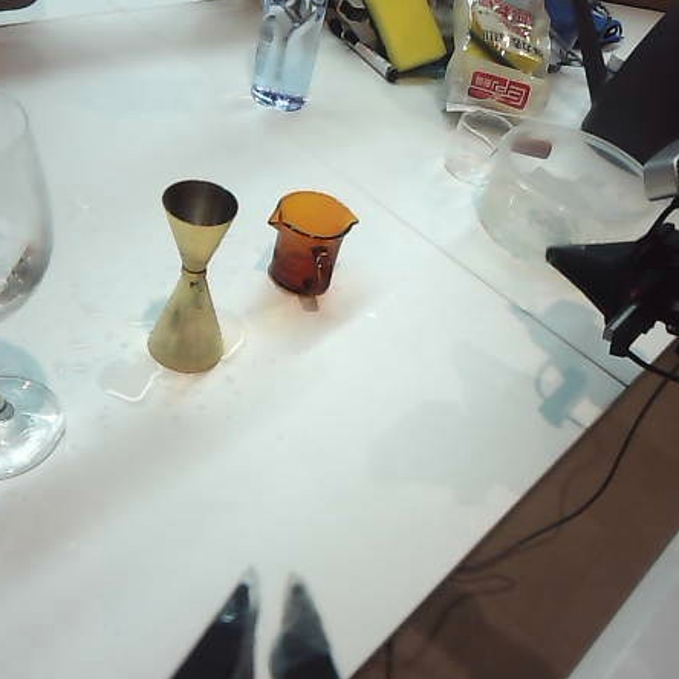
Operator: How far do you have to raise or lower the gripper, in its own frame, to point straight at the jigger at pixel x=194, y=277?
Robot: 102mm down.
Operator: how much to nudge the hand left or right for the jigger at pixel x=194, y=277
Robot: 83mm left.
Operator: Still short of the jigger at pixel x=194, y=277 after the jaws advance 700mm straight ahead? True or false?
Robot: False.
